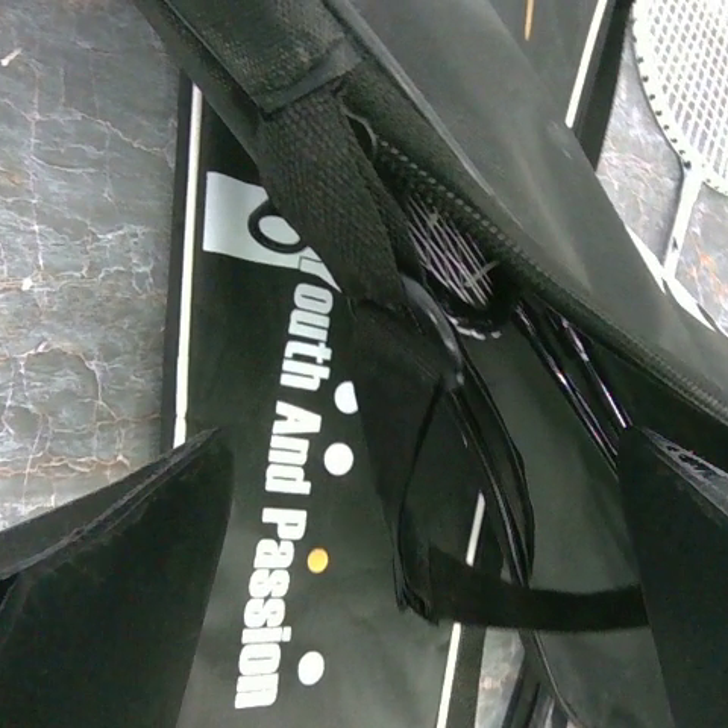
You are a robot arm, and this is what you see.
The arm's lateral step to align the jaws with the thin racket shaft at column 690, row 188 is 0.16 metres right.
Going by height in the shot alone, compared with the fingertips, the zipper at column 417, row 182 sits higher.
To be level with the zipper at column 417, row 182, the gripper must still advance 0.01 metres.
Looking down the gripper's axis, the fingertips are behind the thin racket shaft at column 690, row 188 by 0.26 metres.
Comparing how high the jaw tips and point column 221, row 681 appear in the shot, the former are higher.
